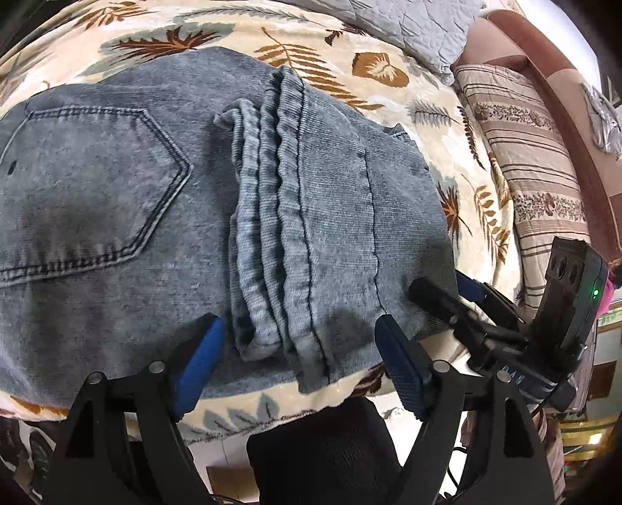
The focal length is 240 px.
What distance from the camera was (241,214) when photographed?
0.108m

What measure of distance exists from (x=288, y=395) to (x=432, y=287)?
117 millimetres

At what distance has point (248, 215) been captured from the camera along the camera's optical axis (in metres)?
0.109

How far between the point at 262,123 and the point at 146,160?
0.067 metres

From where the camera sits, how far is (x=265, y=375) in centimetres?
11.4

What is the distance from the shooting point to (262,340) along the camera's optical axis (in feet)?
0.335

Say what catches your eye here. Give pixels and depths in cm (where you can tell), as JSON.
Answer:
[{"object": "stacked leg hems", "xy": [271, 217], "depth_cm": 11.0}, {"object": "striped cushion", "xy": [536, 166]}, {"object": "brown headboard", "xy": [544, 58]}, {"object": "leaf-patterned blanket", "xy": [388, 74], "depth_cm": 29.8}]

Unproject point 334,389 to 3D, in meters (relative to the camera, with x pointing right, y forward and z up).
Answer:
(0.024, 0.144, -0.092)

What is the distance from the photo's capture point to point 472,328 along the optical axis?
112mm

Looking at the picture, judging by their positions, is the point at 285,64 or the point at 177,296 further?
the point at 285,64

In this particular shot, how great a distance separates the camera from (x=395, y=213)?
14.6 centimetres

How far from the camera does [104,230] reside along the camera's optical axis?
0.088m

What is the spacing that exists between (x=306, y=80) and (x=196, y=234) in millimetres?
204

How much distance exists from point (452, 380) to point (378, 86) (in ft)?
1.159

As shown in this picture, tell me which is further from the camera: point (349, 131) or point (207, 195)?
point (349, 131)

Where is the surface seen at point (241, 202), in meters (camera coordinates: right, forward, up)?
(-0.027, 0.107, 0.024)

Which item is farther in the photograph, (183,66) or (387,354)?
(183,66)

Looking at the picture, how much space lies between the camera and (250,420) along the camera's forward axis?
125 millimetres
